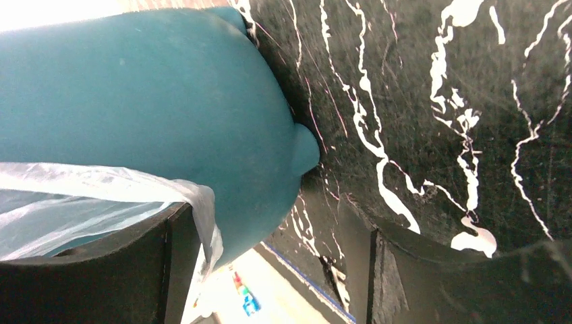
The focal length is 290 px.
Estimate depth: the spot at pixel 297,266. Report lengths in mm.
Somewhere near 387mm.
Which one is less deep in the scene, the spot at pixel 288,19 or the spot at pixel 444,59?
Closer: the spot at pixel 444,59
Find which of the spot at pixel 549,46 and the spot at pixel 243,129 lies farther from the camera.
The farther one is the spot at pixel 243,129.
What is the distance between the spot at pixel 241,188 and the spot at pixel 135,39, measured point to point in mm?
Approximately 103mm.
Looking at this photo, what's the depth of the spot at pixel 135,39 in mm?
Around 161mm.
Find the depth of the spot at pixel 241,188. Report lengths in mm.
Maybe 173mm.
